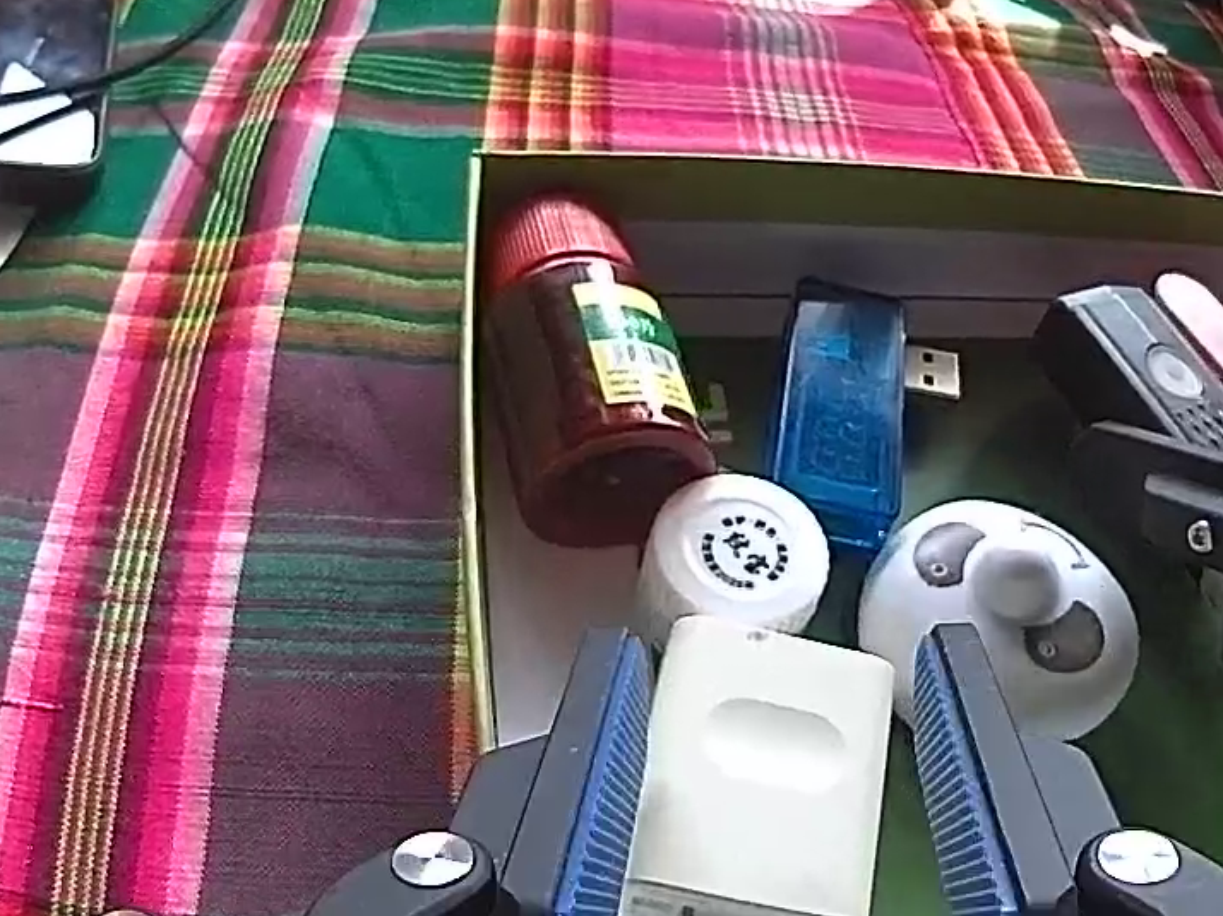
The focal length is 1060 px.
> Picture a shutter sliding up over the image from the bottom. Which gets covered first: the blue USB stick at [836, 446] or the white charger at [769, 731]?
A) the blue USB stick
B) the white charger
B
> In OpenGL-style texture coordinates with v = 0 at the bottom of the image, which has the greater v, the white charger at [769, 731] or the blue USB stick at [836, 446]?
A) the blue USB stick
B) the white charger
A
